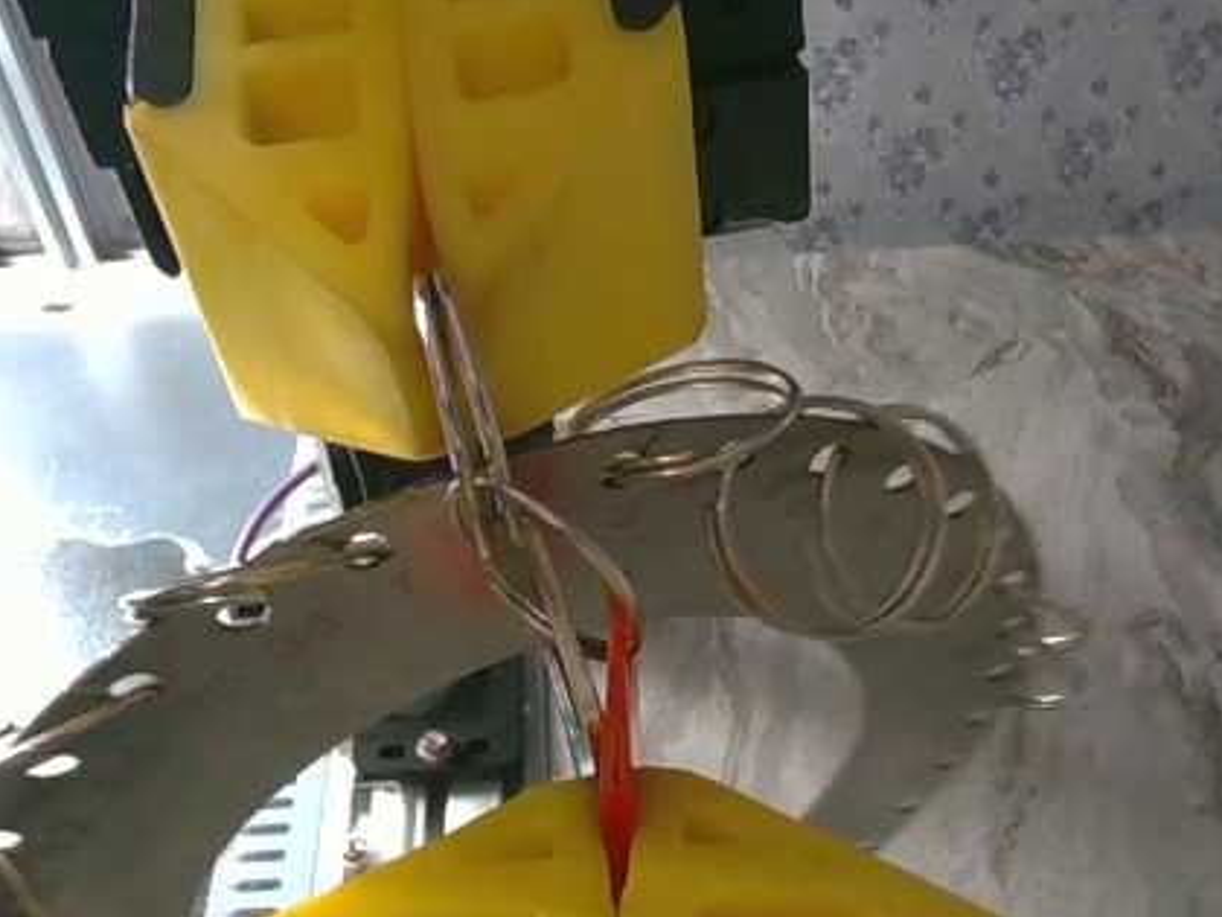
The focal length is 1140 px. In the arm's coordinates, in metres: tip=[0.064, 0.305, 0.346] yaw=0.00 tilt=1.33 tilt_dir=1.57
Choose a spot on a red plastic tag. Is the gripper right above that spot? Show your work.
Red plastic tag: pixel (615, 758)
Spot straight below the gripper: (616, 839)
Error right in the image ≈ 0.001 m
Error up in the image ≈ 0.001 m
Image right, in the arm's axes = (cos(yaw), sin(yaw)) = (cos(0.00), sin(0.00)) = (1.000, 0.000)
Image up, in the arm's axes = (-sin(yaw), cos(yaw)) = (0.000, 1.000)
Move = error right × image right + error up × image up = 0.001 × (1.000, 0.000) + 0.001 × (0.000, 1.000) = (0.001, 0.001) m
Goal = tip + move = (0.064, 0.305) + (0.001, 0.001) = (0.065, 0.306) m
Distance to move = √(0.001² + 0.001²) = 0.001 m
Lined up (within 0.02 m)? 0.001 < 0.02, so yes
